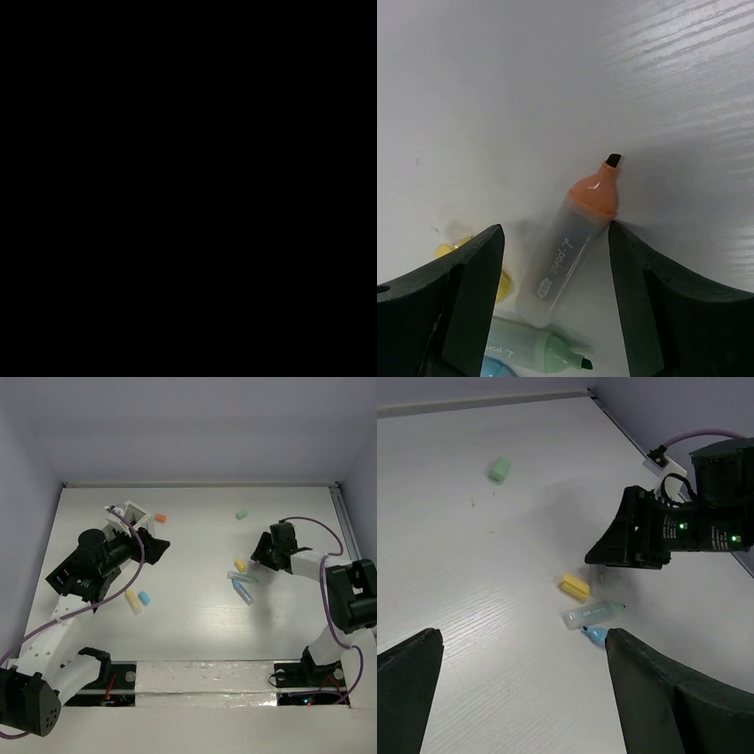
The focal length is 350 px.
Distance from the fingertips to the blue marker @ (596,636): 32.9 centimeters.
